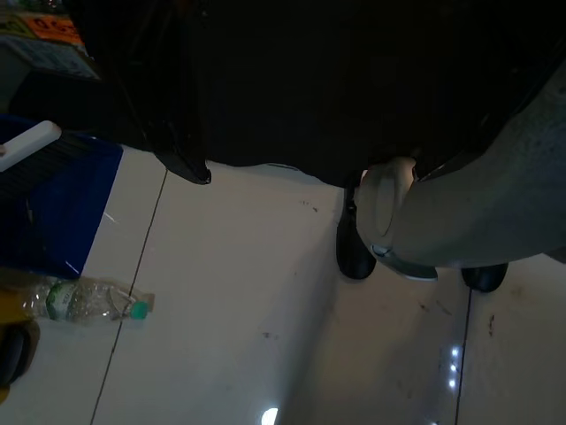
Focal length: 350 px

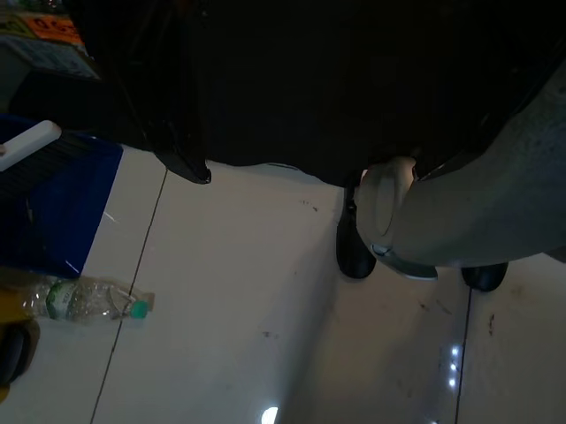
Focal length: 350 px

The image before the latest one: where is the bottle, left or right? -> left
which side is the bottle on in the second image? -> left
